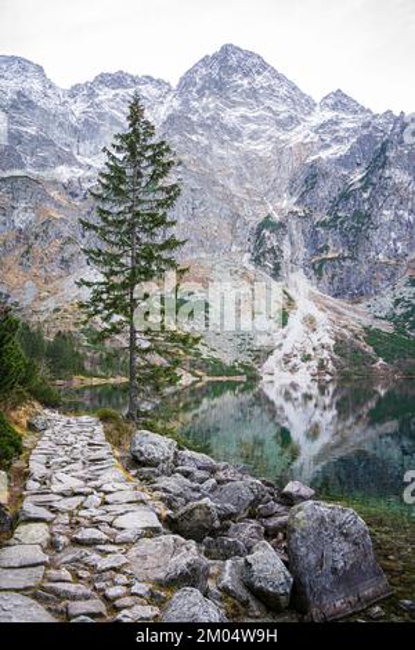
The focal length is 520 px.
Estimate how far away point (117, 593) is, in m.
8.102
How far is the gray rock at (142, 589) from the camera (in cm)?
830.5
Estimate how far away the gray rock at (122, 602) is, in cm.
787.1
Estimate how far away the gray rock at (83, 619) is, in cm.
720.5
